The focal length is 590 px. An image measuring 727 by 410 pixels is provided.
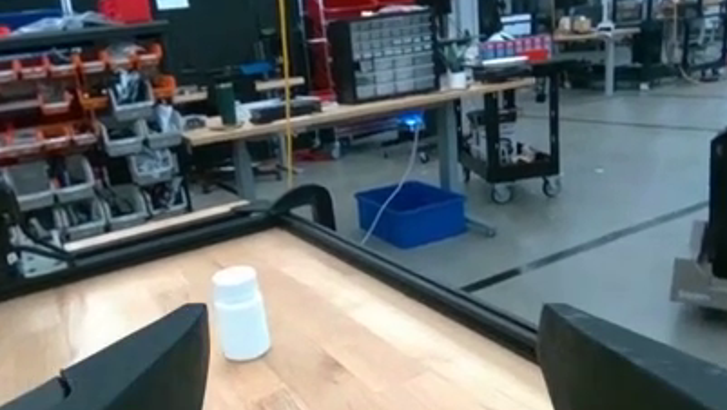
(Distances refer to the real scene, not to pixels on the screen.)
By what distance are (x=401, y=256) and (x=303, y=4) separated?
2660 millimetres

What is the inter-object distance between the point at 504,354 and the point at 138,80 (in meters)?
2.049

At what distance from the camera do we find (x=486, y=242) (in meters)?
2.920

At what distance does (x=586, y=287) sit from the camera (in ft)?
7.700

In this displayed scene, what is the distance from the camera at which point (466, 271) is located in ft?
8.544

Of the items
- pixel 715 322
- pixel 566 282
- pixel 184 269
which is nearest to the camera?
pixel 184 269

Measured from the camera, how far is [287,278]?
63.6 centimetres

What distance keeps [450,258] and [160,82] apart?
1.485 m

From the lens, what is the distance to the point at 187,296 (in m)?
0.608

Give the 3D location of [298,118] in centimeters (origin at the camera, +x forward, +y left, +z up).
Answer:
(247.0, 28.0, 36.0)

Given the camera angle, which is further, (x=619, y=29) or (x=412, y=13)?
(x=619, y=29)

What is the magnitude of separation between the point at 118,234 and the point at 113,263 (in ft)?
0.328

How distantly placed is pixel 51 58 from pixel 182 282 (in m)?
1.769

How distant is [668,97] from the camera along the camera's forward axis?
557.7 cm

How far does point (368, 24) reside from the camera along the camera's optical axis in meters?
2.682

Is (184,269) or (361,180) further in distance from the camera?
(361,180)

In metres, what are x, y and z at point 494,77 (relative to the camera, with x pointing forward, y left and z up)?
(2.960, -0.627, 0.622)

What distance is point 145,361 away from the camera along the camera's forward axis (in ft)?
0.251

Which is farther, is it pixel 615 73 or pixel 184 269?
pixel 615 73

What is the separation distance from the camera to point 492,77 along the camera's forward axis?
2.959m

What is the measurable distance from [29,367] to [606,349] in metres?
0.532

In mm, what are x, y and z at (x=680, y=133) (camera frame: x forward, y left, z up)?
(4701, -2402, 541)

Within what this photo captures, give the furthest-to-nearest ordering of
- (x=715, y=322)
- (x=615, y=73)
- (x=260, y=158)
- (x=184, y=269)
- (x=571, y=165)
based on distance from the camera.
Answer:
(x=615, y=73) → (x=571, y=165) → (x=260, y=158) → (x=715, y=322) → (x=184, y=269)
